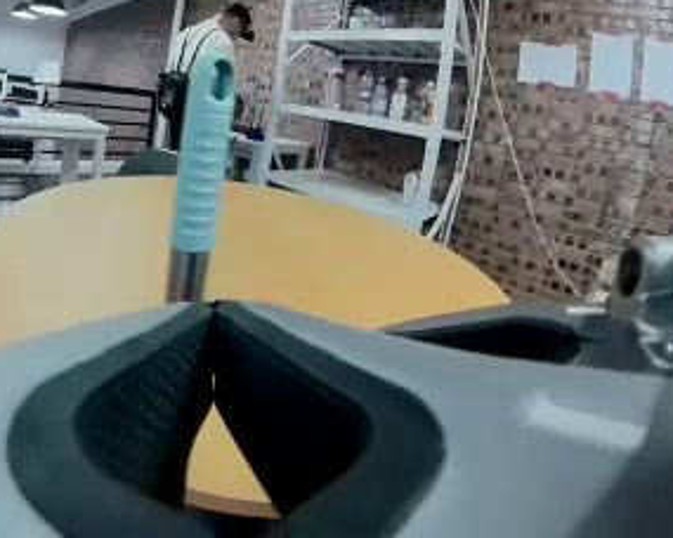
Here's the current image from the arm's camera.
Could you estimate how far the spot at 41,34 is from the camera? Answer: approximately 3.08 metres
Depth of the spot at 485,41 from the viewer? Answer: approximately 1.77 metres
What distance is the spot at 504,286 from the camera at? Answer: approximately 2.15 metres
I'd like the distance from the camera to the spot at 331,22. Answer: approximately 2.21 metres
